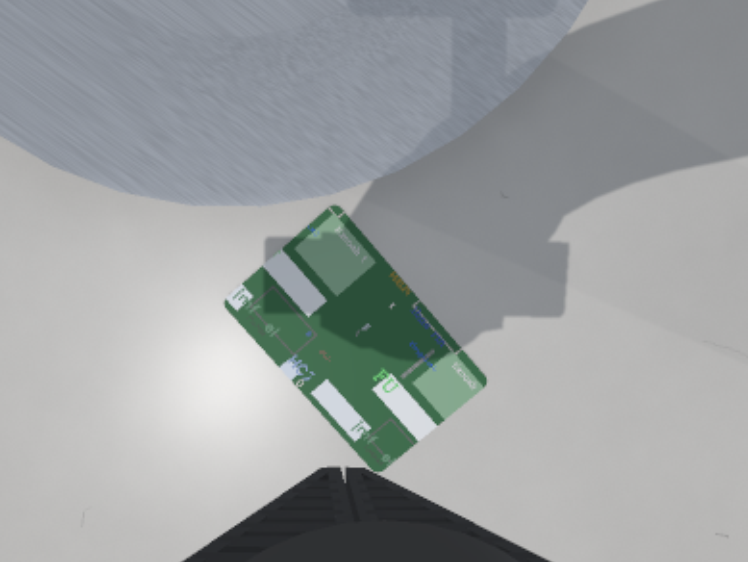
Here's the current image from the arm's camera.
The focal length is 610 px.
the point at 49,333 left/right of gripper: left
finger alignment to the card: 1.0 centimetres to the right, 1.9 centimetres up
Wrist-cam up/down from the gripper's centerline toward the point at 49,333: up
the card depth value: 21.8 centimetres
